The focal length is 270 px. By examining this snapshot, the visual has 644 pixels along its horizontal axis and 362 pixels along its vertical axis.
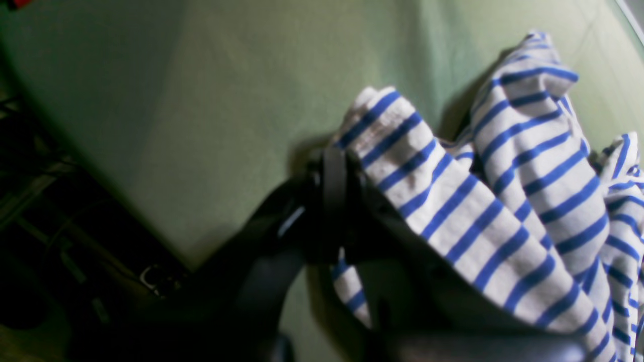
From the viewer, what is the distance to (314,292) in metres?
0.150

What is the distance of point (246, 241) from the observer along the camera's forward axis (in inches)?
2.80

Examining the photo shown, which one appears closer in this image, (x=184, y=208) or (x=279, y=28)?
(x=184, y=208)

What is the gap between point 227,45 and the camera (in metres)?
0.168

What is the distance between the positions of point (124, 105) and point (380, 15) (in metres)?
0.190

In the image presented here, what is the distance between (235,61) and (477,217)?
16.8 cm

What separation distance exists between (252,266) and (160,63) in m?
0.145

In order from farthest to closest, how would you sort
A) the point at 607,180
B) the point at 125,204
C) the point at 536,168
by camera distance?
the point at 607,180
the point at 536,168
the point at 125,204

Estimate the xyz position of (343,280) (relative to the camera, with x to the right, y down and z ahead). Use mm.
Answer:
(9, 53, 150)

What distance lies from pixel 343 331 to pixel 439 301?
111 mm

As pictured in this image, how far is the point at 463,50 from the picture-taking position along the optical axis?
239mm

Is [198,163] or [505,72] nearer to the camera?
[198,163]

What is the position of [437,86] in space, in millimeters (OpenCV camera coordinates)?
(88, -77, 218)

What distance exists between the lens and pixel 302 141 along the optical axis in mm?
169

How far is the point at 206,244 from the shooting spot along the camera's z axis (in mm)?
138

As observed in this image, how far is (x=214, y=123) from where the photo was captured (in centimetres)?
15.4

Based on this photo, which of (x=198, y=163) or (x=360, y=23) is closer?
(x=198, y=163)

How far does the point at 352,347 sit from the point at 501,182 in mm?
140

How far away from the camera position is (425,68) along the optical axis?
0.218 metres

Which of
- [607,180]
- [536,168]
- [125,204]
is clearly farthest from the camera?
[607,180]

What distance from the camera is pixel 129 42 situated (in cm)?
14.9

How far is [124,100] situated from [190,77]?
0.117ft

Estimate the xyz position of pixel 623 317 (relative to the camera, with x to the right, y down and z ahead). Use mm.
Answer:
(232, 105, 208)
